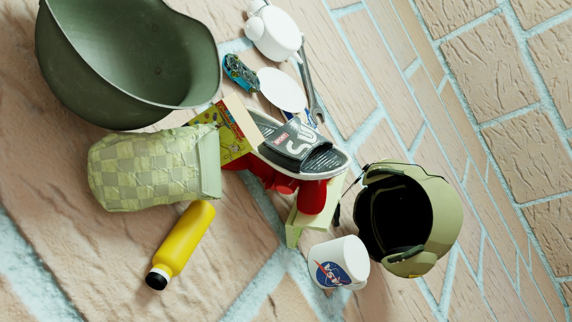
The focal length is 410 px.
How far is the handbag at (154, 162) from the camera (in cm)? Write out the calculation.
Opposite edges: (87, 176), (220, 162)
True span ≈ 18.6 cm
Apparent span = √((220 − 87)² + (176 − 162)²) = 134 px
Distance from the camera = focal length × true span / apparent span = 410 × 18.6 / 134 = 56.9 cm
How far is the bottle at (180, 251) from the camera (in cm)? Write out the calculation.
Opposite edges: (208, 202), (151, 287)
True span ≈ 14.8 cm
Apparent span = √((208 − 151)² + (287 − 202)²) = 102 px
Distance from the camera = focal length × true span / apparent span = 410 × 14.8 / 102 = 59.5 cm
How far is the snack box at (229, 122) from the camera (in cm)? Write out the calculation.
Opposite edges: (185, 125), (235, 92)
True span ≈ 9.8 cm
Apparent span = √((235 − 185)² + (125 − 92)²) = 60 px
Distance from the camera = focal length × true span / apparent span = 410 × 9.8 / 60 = 67.0 cm
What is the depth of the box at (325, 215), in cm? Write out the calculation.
Opposite edges: (347, 170), (288, 247)
True span ≈ 19.6 cm
Apparent span = √((347 − 288)² + (247 − 170)²) = 97 px
Distance from the camera = focal length × true span / apparent span = 410 × 19.6 / 97 = 82.8 cm
